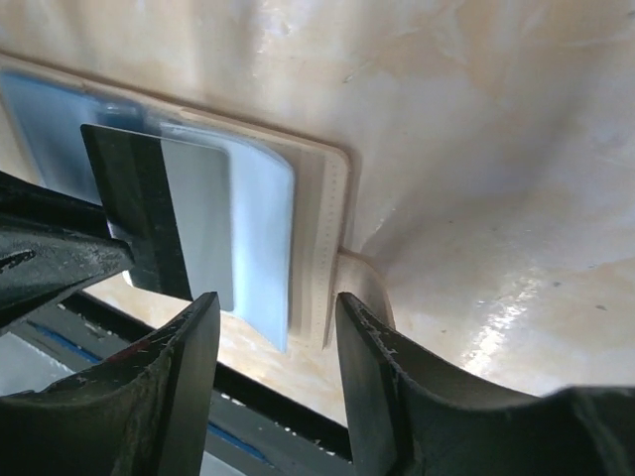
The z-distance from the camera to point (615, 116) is 9.3 centimetres.
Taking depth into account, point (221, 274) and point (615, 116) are 14.3 centimetres apart.
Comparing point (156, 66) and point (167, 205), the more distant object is point (167, 205).
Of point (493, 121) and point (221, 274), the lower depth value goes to point (493, 121).
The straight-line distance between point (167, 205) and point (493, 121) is 11.4 centimetres.
